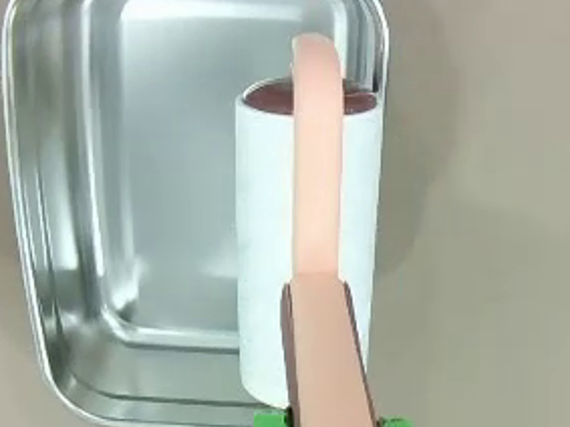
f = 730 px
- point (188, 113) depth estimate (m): 0.296
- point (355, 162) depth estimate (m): 0.202
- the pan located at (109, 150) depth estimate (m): 0.302
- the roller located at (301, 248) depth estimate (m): 0.186
